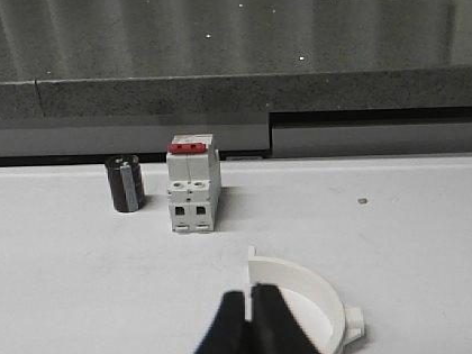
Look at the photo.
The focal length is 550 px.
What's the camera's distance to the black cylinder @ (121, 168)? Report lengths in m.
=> Roughly 0.487 metres.
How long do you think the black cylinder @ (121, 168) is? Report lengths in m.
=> Roughly 0.051 metres.
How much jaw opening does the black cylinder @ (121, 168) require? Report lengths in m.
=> Roughly 0.029 metres.
